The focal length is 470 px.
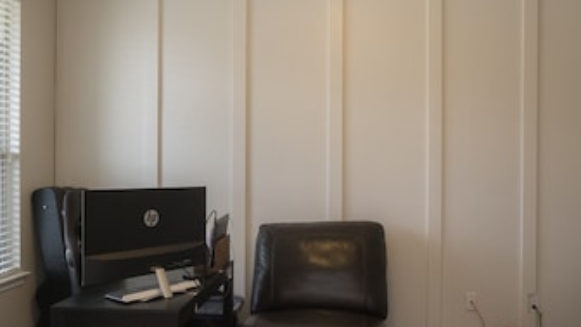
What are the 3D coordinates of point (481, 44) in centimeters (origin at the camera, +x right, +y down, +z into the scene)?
(129, -81, 308)

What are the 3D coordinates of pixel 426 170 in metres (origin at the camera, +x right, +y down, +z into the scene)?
(0.92, 0.04, 3.14)

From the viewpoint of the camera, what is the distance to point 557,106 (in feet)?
10.0

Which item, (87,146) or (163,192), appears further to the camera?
(87,146)

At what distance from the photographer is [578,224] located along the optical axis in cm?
306

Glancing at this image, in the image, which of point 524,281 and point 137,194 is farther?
point 524,281

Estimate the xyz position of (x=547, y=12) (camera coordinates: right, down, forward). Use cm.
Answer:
(171, -101, 304)

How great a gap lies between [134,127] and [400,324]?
2304 millimetres

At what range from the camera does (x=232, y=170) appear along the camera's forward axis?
10.8 ft

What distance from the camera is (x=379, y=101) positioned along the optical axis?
3.17 metres

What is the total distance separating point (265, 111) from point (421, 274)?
60.2 inches

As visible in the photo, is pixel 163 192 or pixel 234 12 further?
pixel 234 12

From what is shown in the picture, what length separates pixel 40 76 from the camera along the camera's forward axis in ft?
10.7

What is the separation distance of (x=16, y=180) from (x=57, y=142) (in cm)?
49

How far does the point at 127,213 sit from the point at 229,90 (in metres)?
1.30

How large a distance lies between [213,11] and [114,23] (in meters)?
0.73

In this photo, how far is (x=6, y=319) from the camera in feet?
9.66

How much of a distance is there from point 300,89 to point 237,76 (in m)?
0.44

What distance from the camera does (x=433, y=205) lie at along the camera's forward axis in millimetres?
3138

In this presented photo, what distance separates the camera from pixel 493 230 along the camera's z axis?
3.12 m

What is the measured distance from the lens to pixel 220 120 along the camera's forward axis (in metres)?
3.29
